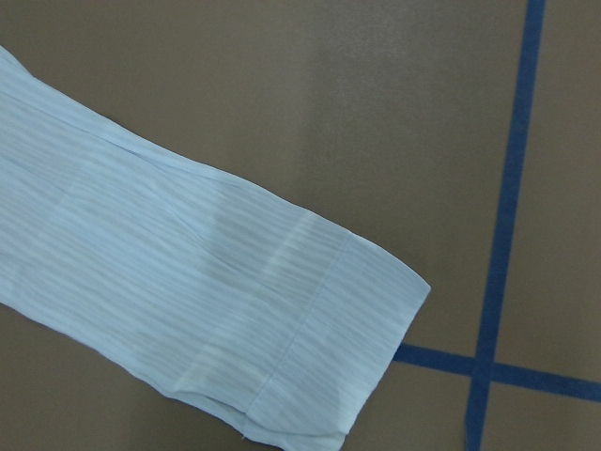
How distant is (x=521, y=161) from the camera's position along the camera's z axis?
9.28 inches

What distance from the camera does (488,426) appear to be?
0.733 ft

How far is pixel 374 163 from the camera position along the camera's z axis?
0.240 m

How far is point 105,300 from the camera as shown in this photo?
239mm

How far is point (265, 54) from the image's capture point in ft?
0.818

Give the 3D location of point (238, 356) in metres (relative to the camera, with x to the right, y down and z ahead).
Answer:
(-0.034, 0.071, 0.232)

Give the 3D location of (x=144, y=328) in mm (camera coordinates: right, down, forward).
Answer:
(-86, 57, 236)

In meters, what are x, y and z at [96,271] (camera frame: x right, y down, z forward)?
(-0.114, 0.026, 0.241)

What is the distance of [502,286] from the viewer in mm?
230

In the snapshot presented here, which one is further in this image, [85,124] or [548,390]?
[85,124]

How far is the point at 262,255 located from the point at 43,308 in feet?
0.408

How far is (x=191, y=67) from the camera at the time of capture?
251 mm

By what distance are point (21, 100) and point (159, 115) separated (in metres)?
0.083

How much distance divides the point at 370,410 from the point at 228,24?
0.229 meters

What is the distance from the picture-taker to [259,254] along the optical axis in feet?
0.778

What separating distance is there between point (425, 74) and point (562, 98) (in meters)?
0.075

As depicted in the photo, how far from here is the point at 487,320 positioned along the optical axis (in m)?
0.228

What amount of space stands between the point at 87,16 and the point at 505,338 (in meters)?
0.299

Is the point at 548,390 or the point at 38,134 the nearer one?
the point at 548,390

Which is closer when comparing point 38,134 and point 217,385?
point 217,385

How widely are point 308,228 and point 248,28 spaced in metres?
0.122
